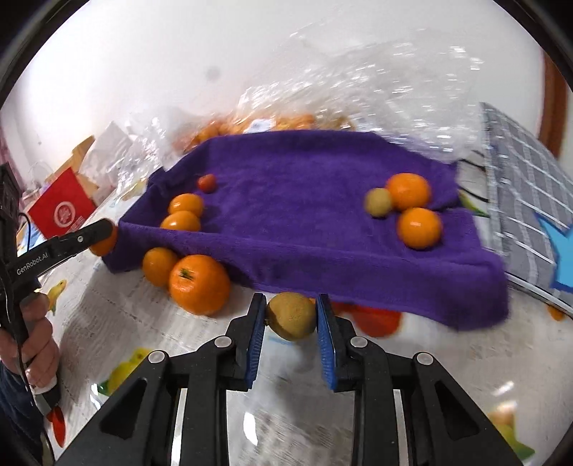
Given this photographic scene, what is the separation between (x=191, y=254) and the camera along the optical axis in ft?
0.506

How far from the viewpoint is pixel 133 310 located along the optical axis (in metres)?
0.153

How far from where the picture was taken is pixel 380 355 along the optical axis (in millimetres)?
68

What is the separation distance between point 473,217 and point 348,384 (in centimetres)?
15.0

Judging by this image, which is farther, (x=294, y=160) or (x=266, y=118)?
(x=266, y=118)

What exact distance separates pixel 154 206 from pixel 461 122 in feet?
1.284

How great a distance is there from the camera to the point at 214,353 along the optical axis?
0.069 m

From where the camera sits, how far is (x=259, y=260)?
136 millimetres

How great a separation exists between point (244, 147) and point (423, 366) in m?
0.321

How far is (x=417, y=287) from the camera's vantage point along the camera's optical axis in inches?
4.39

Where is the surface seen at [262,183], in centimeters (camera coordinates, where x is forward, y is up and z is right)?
(24.7, 7.0, -3.2)

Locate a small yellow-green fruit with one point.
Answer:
[292,315]

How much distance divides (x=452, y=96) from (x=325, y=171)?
197 millimetres

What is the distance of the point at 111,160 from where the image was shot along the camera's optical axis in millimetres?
432

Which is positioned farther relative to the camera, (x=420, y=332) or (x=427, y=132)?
(x=427, y=132)

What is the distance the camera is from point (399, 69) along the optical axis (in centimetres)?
20.2

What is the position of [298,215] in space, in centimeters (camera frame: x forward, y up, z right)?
(19.8, 2.6, 0.7)
